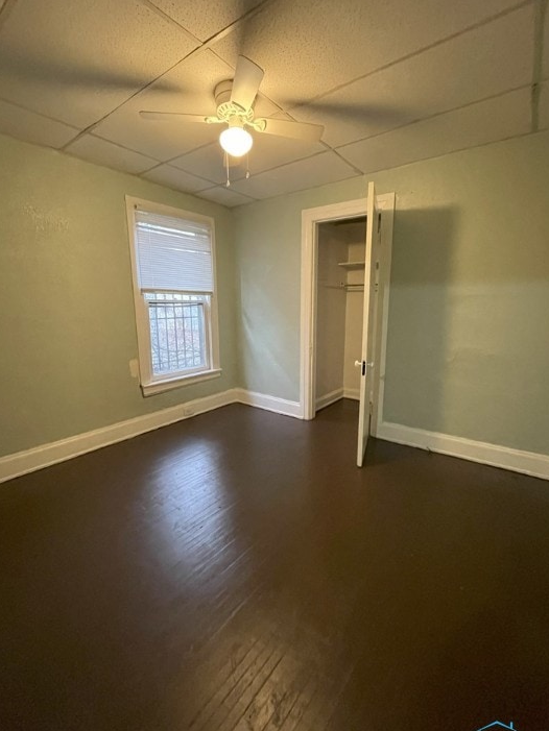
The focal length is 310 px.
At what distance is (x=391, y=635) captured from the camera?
4.14ft

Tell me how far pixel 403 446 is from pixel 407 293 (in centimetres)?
142

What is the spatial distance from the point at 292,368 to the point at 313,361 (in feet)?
0.91

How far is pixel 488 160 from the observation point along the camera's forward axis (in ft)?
7.40

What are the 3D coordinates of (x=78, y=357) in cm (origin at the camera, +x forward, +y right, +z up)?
(270, -171, 7)

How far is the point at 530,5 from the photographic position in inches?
45.8

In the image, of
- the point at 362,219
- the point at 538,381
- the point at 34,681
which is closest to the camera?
the point at 34,681

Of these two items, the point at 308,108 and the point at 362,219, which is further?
the point at 362,219

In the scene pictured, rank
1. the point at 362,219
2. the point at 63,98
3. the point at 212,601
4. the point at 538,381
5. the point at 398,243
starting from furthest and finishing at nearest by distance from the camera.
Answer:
the point at 362,219 > the point at 398,243 > the point at 538,381 > the point at 63,98 > the point at 212,601

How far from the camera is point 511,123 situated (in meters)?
1.96

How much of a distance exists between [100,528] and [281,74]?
2704 mm

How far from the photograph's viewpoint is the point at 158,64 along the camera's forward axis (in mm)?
1480

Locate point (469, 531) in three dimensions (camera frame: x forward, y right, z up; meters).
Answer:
(1.82, 1.16, -0.99)

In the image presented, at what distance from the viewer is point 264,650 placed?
121cm

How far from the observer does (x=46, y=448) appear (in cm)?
255

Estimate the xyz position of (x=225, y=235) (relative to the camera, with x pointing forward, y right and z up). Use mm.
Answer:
(3795, -593, 1614)

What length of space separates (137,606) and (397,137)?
3.15 metres

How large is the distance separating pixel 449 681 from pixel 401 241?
2793 mm

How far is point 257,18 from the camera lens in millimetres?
1236

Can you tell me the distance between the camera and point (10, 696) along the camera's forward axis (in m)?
1.07

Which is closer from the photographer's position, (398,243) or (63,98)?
(63,98)

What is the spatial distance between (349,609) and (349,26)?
2.50 m

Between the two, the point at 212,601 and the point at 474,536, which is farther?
the point at 474,536
